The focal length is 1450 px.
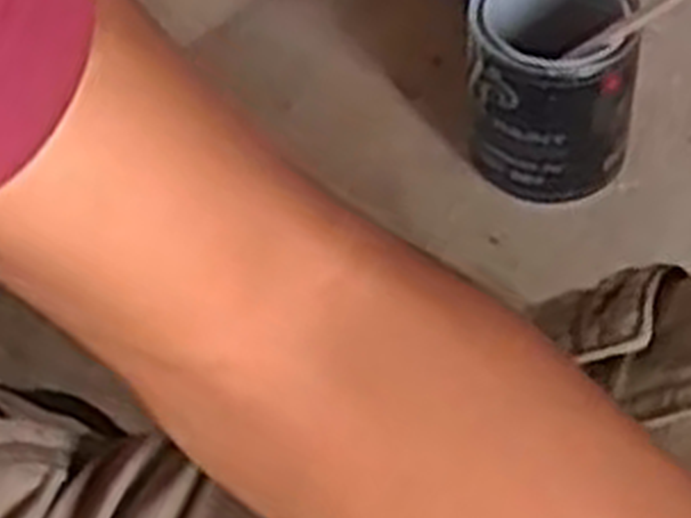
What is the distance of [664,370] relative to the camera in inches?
15.63

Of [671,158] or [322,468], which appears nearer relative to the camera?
[322,468]

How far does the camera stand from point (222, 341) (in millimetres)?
338

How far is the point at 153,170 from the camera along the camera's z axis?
0.323 meters

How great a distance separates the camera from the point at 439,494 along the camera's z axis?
0.346 m

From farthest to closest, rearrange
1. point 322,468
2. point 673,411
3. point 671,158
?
point 671,158, point 673,411, point 322,468

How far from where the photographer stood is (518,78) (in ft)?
2.852

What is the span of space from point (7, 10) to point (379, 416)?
4.95 inches

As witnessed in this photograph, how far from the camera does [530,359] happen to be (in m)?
0.351

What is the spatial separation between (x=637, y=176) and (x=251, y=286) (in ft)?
2.185

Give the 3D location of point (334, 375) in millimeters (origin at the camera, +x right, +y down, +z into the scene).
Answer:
(-2, 27, 348)

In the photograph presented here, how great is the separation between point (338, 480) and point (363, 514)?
0.010 m

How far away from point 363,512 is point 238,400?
1.58 inches

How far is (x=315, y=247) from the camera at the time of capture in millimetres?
346

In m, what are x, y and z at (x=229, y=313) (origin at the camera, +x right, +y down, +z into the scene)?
(-0.026, 0.012, 0.337)

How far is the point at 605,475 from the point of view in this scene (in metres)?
0.342

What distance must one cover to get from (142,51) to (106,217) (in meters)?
0.038

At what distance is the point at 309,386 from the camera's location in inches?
13.65

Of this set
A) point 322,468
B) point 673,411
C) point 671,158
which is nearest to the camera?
point 322,468

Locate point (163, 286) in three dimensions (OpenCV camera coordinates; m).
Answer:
(-0.039, 0.006, 0.329)

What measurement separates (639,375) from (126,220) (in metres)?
0.156

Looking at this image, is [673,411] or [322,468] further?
[673,411]
